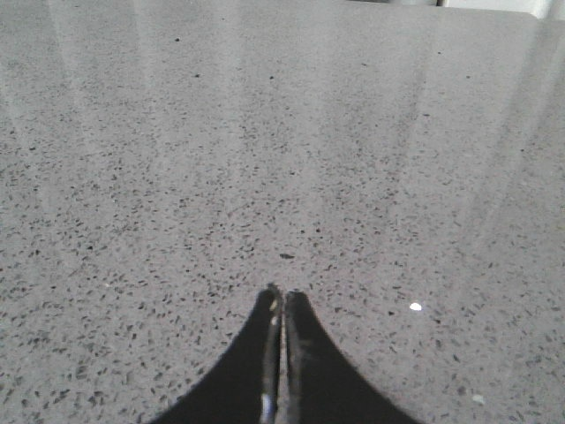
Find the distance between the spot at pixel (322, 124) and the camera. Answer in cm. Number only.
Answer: 28.8
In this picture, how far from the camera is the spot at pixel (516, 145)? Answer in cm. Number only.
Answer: 27.8
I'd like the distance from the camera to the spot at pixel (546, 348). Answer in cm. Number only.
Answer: 15.9
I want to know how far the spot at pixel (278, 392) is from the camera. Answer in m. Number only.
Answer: 0.089
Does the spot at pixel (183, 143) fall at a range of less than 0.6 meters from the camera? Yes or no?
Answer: yes
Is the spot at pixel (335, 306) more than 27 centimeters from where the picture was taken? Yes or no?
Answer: no
